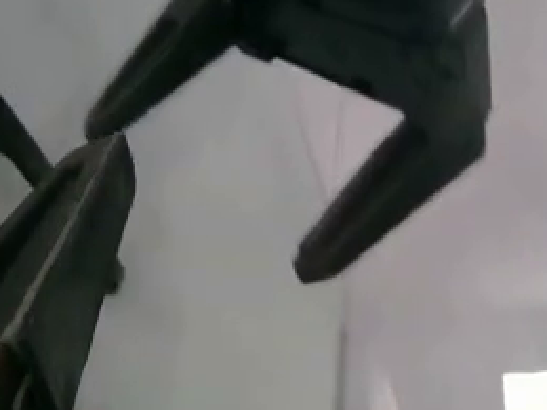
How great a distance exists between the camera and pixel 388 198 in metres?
0.199

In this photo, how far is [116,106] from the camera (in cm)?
23.2

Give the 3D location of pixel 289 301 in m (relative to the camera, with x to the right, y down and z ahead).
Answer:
(0.016, 0.087, 0.627)

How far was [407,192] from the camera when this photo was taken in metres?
0.200

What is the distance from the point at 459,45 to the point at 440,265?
66.7 cm

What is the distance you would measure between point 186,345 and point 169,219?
75 millimetres

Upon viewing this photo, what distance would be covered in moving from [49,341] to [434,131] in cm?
13.6

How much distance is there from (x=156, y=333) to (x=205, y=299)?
0.069m

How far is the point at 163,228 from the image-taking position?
0.395 meters

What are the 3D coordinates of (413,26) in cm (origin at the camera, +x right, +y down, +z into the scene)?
(4.1, -5.2, 19.6)

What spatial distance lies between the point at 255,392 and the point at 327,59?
0.346 meters

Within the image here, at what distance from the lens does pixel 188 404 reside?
40.8 centimetres

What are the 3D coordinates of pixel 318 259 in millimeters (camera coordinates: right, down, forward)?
(14, 16, 203)

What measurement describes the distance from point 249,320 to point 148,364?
0.519 feet

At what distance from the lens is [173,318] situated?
1.309ft

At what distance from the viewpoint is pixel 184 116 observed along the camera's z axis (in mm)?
434

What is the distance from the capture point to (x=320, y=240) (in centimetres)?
20.4

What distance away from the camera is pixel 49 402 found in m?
0.094
